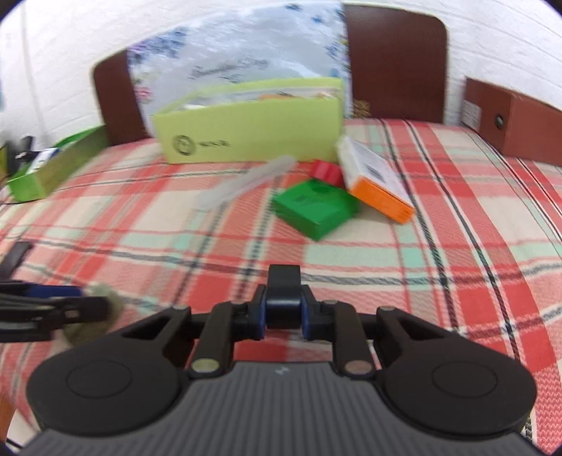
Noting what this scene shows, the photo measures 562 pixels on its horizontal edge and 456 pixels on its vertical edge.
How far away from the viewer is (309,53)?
413 mm

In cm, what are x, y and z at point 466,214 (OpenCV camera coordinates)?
(19.5, -1.3, 22.5)

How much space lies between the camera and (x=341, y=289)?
18.0cm

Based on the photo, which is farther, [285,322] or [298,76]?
[298,76]

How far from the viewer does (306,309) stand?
0.102 metres

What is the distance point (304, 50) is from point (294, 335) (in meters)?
0.478

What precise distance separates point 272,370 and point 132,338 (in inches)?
1.82

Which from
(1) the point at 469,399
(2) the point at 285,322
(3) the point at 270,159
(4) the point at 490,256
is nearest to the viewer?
(1) the point at 469,399

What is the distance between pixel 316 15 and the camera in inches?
14.30

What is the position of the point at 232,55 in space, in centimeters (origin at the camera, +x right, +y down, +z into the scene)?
(-9.8, -34.3, 43.2)

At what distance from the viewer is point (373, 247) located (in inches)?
8.19

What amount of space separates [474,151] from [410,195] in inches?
7.99

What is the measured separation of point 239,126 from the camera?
32.1 centimetres

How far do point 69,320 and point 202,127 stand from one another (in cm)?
29.6

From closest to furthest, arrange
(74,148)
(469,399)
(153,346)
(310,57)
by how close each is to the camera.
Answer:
(469,399), (153,346), (310,57), (74,148)

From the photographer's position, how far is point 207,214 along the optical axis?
10.55 inches

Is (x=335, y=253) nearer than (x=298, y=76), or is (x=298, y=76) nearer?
(x=335, y=253)

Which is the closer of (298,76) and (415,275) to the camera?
(415,275)

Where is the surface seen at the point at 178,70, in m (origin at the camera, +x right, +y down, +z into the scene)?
(-0.222, -0.339, 0.458)

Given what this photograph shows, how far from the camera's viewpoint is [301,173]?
31.6 centimetres

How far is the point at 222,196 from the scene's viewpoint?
11.44 inches

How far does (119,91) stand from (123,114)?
6.5cm

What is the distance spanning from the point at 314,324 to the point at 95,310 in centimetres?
14.5
